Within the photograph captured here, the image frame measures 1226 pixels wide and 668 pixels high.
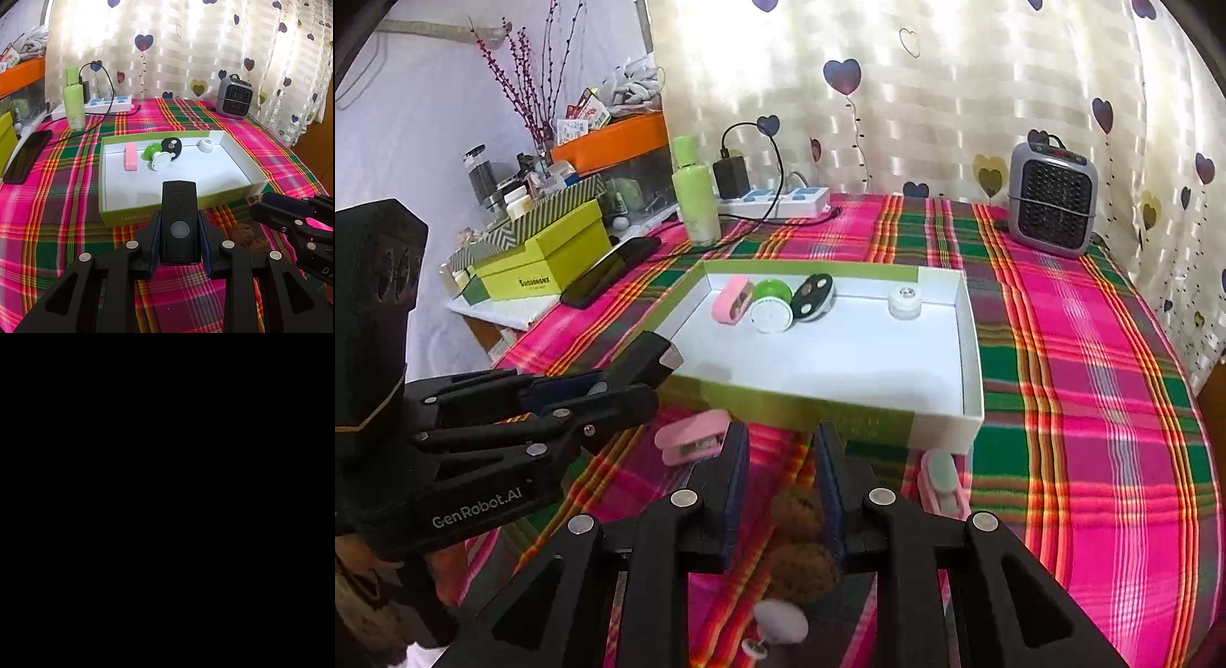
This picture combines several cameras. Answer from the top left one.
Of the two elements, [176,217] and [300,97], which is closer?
[176,217]

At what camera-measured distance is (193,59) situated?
0.494 metres

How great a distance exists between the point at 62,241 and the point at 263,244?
9.41 inches

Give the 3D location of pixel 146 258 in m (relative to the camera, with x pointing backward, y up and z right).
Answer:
(-0.070, -0.046, -0.011)

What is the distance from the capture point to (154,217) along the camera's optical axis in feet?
0.347

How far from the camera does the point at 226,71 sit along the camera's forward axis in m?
0.524

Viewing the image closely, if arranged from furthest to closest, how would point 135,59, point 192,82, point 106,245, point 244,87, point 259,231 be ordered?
point 192,82 > point 135,59 > point 244,87 > point 259,231 > point 106,245

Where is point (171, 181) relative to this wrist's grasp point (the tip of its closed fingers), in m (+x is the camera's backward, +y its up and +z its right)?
(0.002, 0.029, -0.006)

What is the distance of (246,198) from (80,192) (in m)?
0.252

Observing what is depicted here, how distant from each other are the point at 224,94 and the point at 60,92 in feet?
1.867

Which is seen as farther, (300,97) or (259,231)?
(300,97)

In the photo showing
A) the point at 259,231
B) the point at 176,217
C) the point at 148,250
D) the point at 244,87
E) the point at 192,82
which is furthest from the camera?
the point at 192,82

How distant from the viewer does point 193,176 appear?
0.249 meters

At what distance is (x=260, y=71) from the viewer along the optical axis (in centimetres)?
49.2

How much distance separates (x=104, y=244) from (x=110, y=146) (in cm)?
16.3

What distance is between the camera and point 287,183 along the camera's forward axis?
25.6 cm

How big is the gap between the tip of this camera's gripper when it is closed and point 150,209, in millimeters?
46

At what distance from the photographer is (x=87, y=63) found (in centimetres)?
42.6

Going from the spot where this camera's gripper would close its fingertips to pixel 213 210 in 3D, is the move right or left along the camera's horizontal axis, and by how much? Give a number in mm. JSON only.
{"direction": "right", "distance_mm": 52}

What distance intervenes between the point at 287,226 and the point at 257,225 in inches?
4.39

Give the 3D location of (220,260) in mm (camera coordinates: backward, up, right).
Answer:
(-66, -47, 27)

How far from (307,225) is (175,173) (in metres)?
0.198

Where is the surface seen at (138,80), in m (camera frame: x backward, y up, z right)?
(-0.501, 0.309, -0.104)

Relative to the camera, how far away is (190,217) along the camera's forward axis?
0.106m

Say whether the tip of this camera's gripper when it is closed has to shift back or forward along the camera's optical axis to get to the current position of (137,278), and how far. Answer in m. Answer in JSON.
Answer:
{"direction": "back", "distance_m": 0.064}

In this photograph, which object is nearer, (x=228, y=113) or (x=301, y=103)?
(x=228, y=113)

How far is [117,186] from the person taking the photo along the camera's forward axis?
21.8 cm
